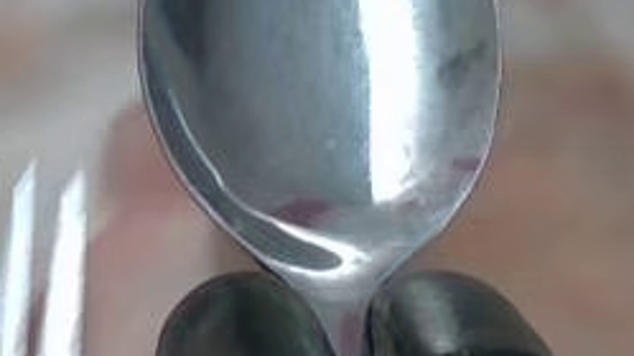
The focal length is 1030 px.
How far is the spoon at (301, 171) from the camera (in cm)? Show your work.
True size ≈ 3.7 cm
Endpoints: (176, 171), (479, 171)
Size in pixels = 479 - 176 = 303 px
Distance = focal length · true size / size in pixels = 1030 · 3.7 / 303 = 12.6 cm
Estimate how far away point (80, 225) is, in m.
0.141
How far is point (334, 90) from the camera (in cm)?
11.6
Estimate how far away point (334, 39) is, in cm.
11.6
